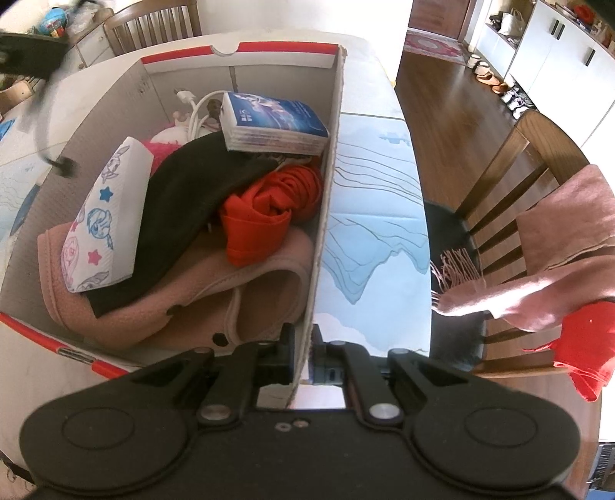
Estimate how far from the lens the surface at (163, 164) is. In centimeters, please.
16.0

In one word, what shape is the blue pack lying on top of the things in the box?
Rectangular

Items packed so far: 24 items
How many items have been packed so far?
24 items

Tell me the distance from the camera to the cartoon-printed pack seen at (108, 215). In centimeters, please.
13.5

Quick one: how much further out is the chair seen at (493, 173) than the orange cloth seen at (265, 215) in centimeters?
32.4

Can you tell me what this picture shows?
A black gripper is positioned in front of an open box of fabric items and small packs on a table, with wooden chairs and shoes on the floor in the background.

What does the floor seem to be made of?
The floor seems to be made of brown wood or wood-look boards.

